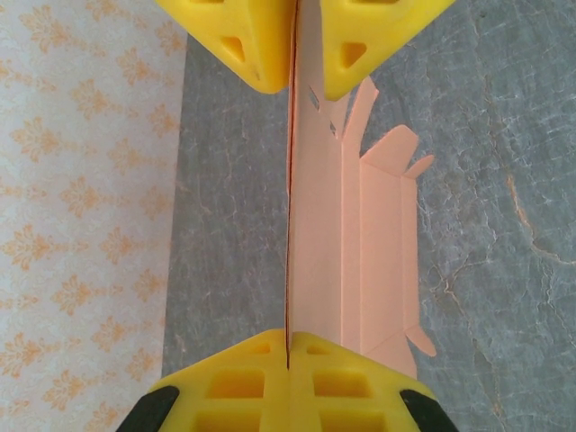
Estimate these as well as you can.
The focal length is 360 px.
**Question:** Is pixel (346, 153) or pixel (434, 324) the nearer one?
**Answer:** Pixel (346, 153)

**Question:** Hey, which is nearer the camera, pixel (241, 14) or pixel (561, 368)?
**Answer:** Pixel (241, 14)

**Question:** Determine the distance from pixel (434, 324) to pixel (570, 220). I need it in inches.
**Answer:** 6.6 inches

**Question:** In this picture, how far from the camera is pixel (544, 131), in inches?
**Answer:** 13.6 inches

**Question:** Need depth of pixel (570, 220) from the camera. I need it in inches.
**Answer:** 13.1 inches

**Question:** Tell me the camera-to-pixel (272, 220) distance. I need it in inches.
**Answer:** 20.4 inches

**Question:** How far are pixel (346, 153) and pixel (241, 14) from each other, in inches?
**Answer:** 5.3 inches

